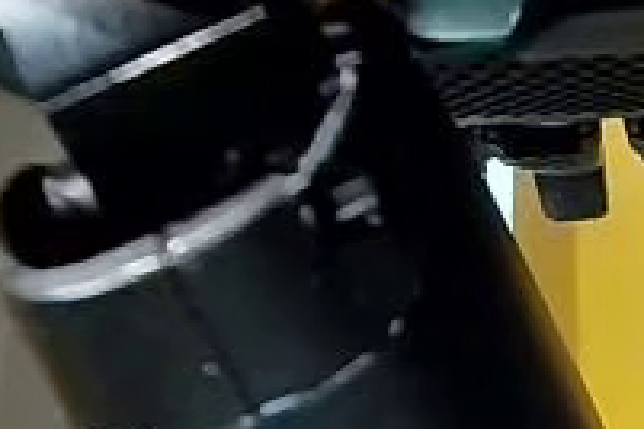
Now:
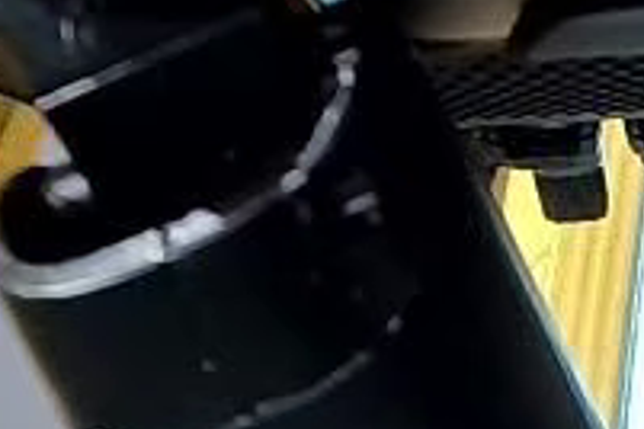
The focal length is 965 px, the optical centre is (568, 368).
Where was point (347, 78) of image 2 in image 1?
on the gripper
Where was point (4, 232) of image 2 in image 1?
on the gripper
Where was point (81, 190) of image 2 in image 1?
on the gripper
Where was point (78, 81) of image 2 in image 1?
on the gripper
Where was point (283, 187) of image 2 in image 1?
on the gripper
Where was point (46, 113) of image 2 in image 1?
on the gripper
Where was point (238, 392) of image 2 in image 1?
on the gripper
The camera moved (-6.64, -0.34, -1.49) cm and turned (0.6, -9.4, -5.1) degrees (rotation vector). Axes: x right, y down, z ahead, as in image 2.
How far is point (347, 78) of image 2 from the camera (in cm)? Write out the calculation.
Match in image 1: it moves with the camera, so can't triangulate
Estimated depth ≈ 5.5 cm
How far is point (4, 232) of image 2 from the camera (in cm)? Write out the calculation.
Match in image 1: it moves with the camera, so can't triangulate
Estimated depth ≈ 6.0 cm
